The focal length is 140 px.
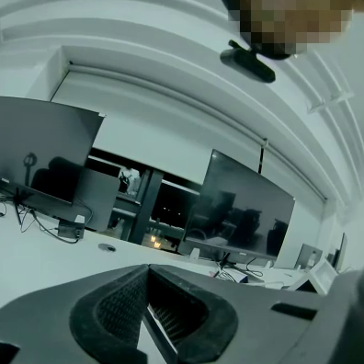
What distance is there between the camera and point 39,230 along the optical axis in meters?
0.266

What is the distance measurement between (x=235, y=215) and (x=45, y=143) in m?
0.777

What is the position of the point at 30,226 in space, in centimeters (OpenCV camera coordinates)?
(-47.5, 13.4, 25.9)

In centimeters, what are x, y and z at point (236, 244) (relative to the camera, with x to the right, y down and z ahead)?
(24.2, 25.5, 56.1)

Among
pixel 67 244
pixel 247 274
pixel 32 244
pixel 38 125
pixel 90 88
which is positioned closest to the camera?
pixel 32 244

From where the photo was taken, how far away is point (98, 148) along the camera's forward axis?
2.417 ft

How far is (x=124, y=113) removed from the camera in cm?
81.9

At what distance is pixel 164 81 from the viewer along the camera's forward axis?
2.866 feet

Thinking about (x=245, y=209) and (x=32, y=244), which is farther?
(x=245, y=209)

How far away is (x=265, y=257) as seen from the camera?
637 mm

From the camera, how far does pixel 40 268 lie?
0.500 ft

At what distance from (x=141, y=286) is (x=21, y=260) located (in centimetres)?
30.9

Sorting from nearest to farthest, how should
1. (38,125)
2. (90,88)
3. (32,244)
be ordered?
(32,244) → (38,125) → (90,88)

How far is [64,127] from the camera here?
1.209 feet

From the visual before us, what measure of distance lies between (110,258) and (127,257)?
6.4cm

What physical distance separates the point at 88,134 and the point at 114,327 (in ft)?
1.712

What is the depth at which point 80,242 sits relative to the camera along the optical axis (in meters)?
0.342

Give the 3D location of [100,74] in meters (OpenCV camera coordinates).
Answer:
(-0.527, -0.805, 0.768)

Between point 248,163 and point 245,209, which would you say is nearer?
point 245,209

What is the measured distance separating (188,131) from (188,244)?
0.733 metres

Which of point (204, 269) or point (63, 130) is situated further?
point (204, 269)

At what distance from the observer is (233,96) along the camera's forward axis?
2.956 ft

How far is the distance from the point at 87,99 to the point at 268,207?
1.228 m
